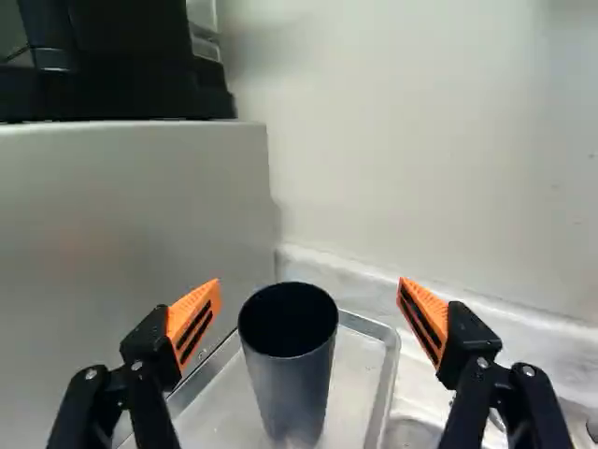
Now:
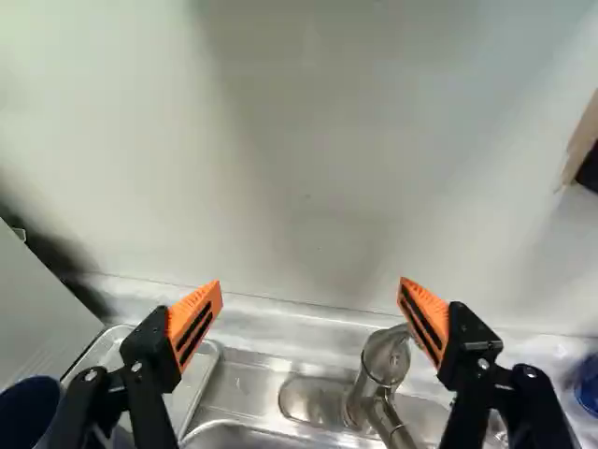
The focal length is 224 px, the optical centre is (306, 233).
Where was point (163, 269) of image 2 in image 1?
[349, 240]
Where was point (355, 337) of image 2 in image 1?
[585, 355]
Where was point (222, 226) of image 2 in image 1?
[458, 190]
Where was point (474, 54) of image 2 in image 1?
out of view
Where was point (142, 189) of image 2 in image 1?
[388, 147]
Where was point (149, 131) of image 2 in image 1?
[436, 88]
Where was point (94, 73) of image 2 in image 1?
[411, 38]
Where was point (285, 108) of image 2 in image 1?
out of view
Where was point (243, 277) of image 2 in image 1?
[445, 256]
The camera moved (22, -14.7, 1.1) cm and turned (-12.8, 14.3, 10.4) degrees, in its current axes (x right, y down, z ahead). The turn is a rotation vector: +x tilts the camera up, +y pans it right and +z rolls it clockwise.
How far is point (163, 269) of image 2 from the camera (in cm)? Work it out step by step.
In image 1: (349, 240)
Lens distortion: small
Without the rotation = (349, 240) rotated by (12.8, -14.3, -10.4) degrees = (289, 187)
Parallax in x = 289 − 163 = 126 px
Pixels from centre = 289 − 306 = -17 px
Depth = (focal length × move right − pixels from centre × move ahead) / parallax = (224 × 22 − (-17) × 1.1) / 126 = (4928 − (-18.7)) / 126 = 4946.7 / 126 = 39.3 cm
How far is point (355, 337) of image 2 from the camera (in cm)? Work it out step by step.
In image 1: (585, 355)
Lens distortion: too large to triangulate
Depth ≈ 37.0 cm
